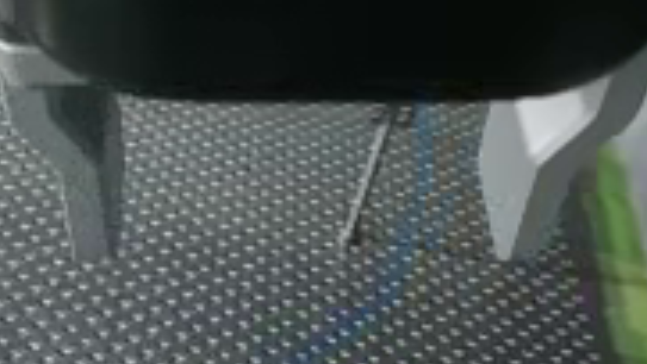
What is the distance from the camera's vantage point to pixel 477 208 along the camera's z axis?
894 mm

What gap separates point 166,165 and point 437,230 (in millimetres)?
218

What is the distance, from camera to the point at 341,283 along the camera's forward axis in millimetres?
778

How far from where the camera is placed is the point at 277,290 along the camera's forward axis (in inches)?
29.69

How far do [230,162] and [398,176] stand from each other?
14.1 centimetres

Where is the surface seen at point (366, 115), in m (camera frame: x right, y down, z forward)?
(0.037, -0.058, 0.964)

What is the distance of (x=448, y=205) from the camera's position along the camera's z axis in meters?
0.888

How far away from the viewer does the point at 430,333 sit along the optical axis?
75.9 cm

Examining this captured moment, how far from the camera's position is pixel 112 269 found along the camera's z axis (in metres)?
0.730

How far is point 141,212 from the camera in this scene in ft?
2.580

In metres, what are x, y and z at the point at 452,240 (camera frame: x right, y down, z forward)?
(0.099, 0.046, 0.851)

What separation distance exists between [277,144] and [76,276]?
9.48 inches

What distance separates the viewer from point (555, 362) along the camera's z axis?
0.769 metres

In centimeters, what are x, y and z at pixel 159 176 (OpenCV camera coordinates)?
(-12.6, -0.4, 82.6)

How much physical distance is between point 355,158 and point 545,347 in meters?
0.229

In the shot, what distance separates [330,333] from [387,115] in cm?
15.7

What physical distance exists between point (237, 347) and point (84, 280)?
0.113 metres

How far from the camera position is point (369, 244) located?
821 millimetres
